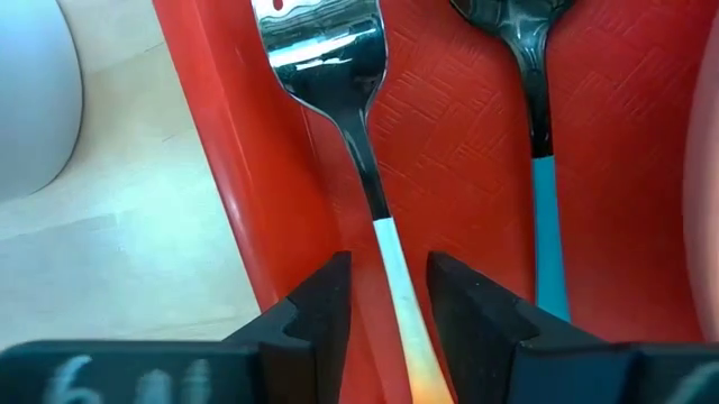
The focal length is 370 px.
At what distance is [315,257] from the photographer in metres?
0.101

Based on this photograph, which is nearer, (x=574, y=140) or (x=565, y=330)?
(x=565, y=330)

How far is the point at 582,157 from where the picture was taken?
96 mm

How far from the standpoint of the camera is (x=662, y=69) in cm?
8.9

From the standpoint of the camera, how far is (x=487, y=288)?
79 millimetres

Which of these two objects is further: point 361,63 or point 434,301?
point 434,301

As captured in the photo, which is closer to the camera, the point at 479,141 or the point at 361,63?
the point at 361,63

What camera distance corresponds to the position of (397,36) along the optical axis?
98 millimetres

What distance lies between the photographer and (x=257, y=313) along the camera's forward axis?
0.130 metres

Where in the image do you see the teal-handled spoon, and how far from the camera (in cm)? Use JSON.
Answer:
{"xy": [530, 67], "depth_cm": 9.0}

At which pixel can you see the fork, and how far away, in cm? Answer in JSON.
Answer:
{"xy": [324, 56], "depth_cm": 7.9}

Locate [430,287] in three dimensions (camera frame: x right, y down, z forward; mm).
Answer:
(20, 24, 104)

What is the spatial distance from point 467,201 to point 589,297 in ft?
0.150

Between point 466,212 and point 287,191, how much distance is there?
52mm

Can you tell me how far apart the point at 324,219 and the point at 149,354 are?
0.074m

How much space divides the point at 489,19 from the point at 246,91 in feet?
0.202

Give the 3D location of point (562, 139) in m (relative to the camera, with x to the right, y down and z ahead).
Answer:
(0.054, -0.018, 0.097)

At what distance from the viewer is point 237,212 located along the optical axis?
85 millimetres

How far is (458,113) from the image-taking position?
3.98 inches
